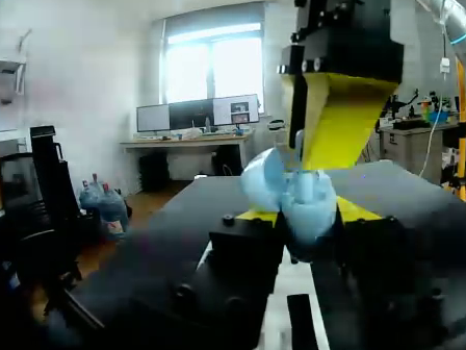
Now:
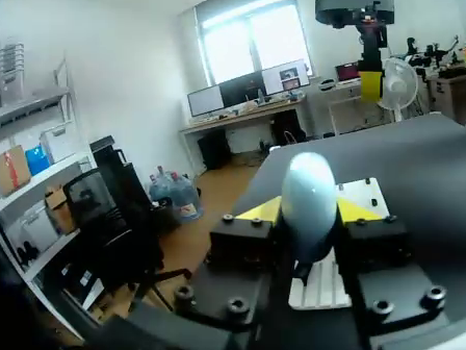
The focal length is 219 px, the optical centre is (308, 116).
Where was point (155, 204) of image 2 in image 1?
[83, 212]
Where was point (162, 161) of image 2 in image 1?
[98, 170]
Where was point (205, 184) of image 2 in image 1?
[137, 205]
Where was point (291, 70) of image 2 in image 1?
[243, 104]
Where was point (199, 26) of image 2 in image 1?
[164, 40]
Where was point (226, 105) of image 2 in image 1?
[172, 127]
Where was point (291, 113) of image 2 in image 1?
[235, 147]
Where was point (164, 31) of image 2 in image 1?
[130, 36]
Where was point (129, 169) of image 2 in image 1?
[63, 167]
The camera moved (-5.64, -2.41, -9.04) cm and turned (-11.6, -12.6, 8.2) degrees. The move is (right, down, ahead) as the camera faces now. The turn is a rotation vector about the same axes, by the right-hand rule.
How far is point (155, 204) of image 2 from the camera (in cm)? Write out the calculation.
Same point in image 1: (83, 212)
Lens distortion: too large to triangulate
Depth by eye ≈ 157.0 cm
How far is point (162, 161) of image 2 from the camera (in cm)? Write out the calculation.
Same point in image 1: (98, 170)
Lens distortion: too large to triangulate
Depth by eye ≈ 214.7 cm
